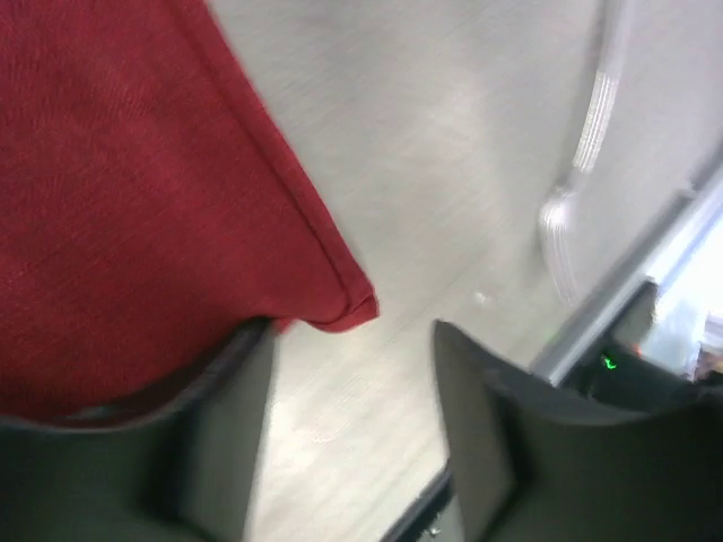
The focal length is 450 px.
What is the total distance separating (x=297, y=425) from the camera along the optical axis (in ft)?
0.59

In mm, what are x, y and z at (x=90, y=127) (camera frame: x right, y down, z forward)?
(-61, -33, 99)

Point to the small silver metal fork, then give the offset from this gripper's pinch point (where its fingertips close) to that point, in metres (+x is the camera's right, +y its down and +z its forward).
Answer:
[576, 169], offset (0.126, -0.078, 0.103)

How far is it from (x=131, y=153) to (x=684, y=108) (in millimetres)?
374

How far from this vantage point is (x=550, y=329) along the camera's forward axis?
304 millimetres

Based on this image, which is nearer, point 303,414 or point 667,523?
point 667,523

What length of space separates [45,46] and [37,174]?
0.03m

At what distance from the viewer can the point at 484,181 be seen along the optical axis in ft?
0.66

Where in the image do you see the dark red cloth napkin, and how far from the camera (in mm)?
(137, 203), 110 mm

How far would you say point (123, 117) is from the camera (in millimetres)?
103

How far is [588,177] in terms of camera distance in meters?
0.27

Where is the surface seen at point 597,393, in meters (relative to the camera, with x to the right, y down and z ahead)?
(0.184, 0.094, 0.346)

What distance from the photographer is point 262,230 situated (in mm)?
134

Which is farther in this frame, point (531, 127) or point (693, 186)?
point (693, 186)

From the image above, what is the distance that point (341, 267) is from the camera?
157 millimetres

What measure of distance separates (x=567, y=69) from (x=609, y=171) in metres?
0.09

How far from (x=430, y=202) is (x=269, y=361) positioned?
94mm

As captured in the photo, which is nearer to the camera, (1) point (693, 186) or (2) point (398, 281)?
(2) point (398, 281)

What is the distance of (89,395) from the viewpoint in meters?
0.12
